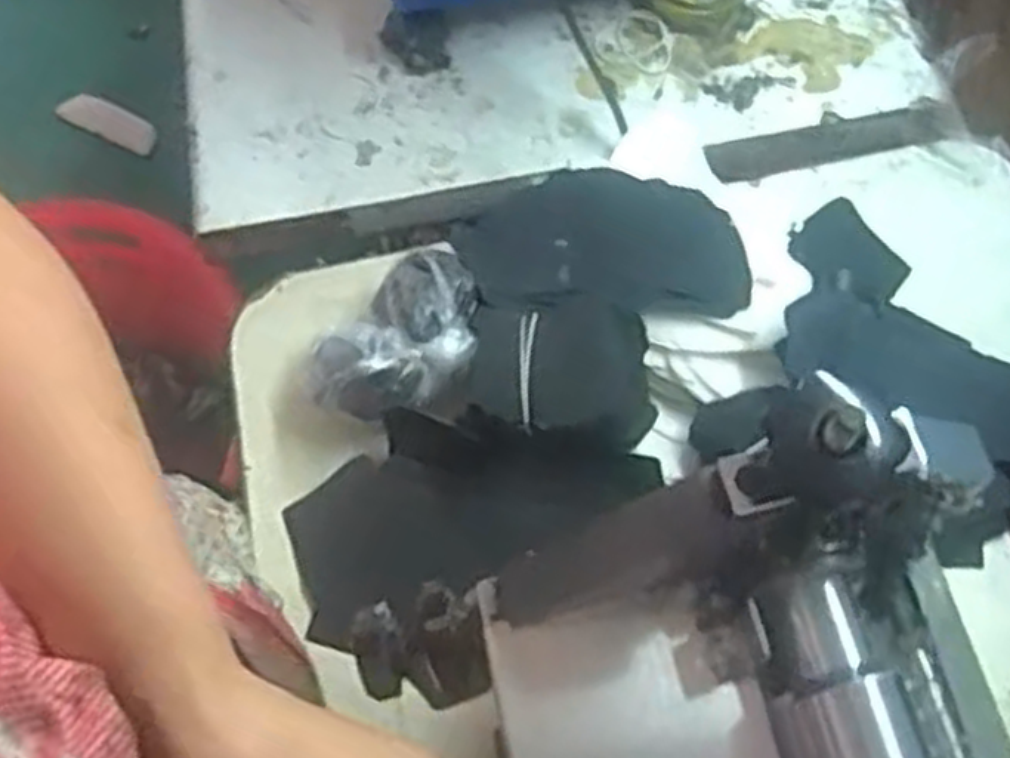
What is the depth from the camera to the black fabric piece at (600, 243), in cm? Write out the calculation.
Edges: (452, 233), (748, 256)
True size parallel to the image plane ≈ 18.2 cm
Apparent size = √((748 − 452)² + (256 − 233)²) = 297 px
Focal length ≈ 1100 px
Distance = focal length × true size ÷ apparent size = 1100 × 18.2 ÷ 297 = 67.4 cm
